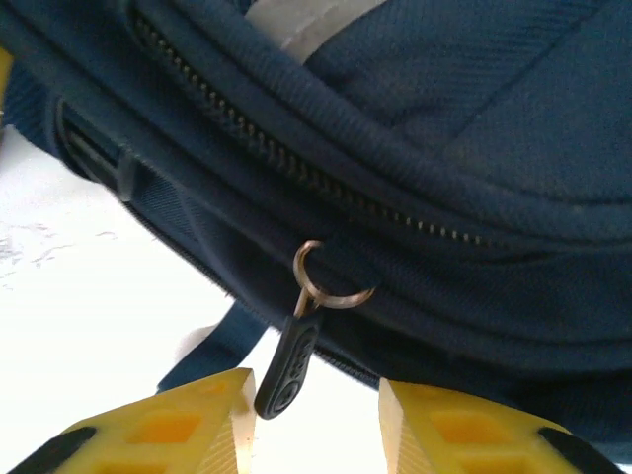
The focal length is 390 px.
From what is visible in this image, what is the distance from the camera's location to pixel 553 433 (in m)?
0.063

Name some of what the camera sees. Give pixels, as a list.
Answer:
- metal ring [321,281]

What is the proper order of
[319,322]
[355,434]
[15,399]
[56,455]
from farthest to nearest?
[15,399] > [355,434] > [319,322] > [56,455]

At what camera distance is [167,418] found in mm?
71

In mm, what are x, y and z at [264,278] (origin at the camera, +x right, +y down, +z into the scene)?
(-12, 9, 85)

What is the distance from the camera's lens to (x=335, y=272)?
7.5cm

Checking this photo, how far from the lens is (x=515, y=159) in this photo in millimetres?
63

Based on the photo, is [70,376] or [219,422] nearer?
[219,422]

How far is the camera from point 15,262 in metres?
0.277

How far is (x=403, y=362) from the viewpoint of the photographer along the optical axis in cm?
8.2

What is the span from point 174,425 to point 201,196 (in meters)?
0.043

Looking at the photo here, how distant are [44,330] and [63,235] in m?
0.068

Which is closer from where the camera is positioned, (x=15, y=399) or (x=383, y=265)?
(x=383, y=265)

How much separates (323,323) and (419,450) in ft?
0.102

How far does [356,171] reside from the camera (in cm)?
6.4

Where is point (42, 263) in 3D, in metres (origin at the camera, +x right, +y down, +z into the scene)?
(-0.194, 0.019, 0.269)

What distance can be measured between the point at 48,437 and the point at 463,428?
0.997ft

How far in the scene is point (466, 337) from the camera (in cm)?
7.2
